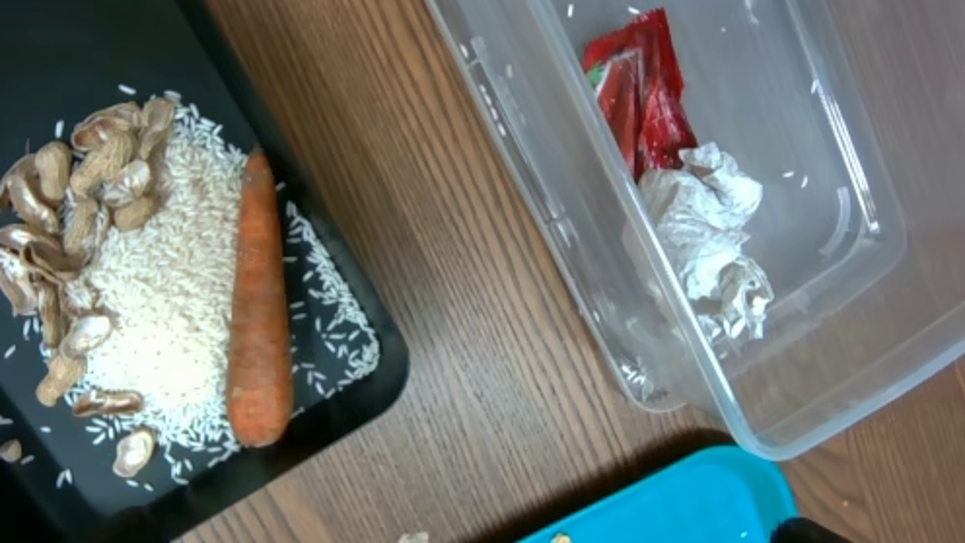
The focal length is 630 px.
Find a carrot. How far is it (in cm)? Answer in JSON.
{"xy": [257, 384], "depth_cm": 26.3}
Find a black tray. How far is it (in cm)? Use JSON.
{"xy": [14, 41], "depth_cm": 25.4}
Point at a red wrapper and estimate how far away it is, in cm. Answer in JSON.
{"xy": [629, 55], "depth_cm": 29.0}
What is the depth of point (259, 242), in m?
0.269
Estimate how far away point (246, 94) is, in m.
0.272
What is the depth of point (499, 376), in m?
0.321
